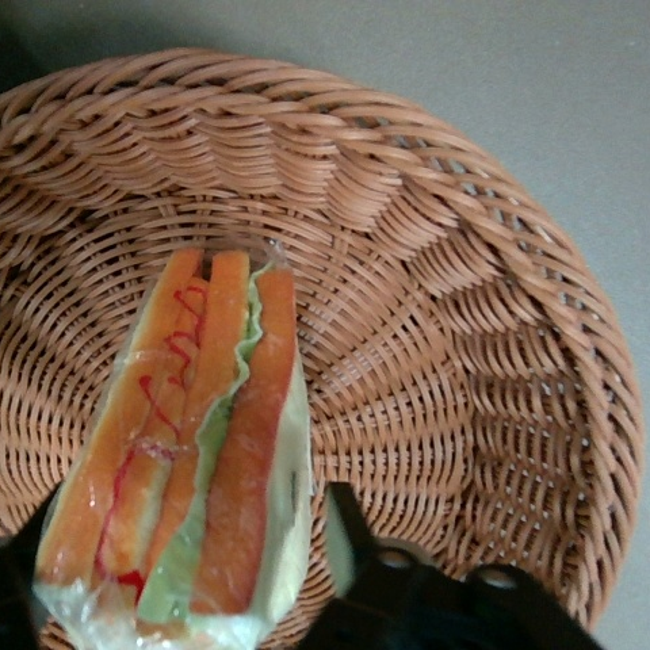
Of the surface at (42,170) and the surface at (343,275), the surface at (343,275) is lower.
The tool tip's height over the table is 7 centimetres.
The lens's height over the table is 21 centimetres.
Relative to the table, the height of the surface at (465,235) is 5 centimetres.
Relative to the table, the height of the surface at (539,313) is 5 centimetres.
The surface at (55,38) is 0 centimetres above the table.
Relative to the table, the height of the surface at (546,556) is 5 centimetres.
